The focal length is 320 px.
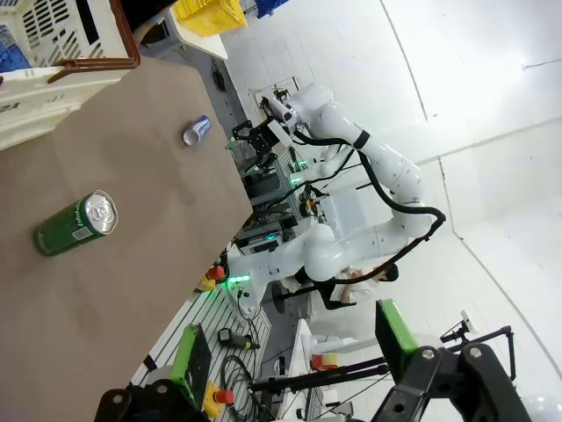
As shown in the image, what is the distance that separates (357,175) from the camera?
4.294 metres

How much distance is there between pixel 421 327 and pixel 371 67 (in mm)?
3376

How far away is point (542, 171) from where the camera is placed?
12.132 ft

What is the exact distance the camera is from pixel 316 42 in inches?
152.35

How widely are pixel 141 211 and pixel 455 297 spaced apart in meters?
3.567

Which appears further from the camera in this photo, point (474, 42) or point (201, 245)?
point (474, 42)

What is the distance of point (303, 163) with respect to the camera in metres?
3.180

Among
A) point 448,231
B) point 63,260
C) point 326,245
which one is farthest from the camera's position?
point 448,231

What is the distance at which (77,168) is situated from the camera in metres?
0.434

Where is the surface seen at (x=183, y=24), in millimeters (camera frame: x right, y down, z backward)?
(-398, -776, -990)

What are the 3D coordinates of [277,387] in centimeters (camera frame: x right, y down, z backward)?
(-2.7, 44.8, -82.0)

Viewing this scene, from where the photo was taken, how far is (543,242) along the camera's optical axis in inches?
120.47

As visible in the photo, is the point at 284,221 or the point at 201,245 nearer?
the point at 201,245

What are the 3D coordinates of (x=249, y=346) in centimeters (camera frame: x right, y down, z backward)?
(-13.2, 41.4, -105.2)

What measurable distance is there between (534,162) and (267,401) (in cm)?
493.1

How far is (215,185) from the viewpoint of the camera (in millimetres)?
936

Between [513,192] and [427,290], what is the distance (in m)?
2.188

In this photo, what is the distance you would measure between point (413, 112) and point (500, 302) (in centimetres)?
273.3

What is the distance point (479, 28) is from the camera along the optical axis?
10.462 feet

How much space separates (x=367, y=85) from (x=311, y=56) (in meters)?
0.879

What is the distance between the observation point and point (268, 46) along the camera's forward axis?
158.29 inches

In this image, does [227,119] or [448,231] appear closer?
[227,119]

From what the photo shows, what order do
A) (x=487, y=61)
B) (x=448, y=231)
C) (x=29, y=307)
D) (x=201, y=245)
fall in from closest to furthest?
(x=29, y=307)
(x=201, y=245)
(x=487, y=61)
(x=448, y=231)
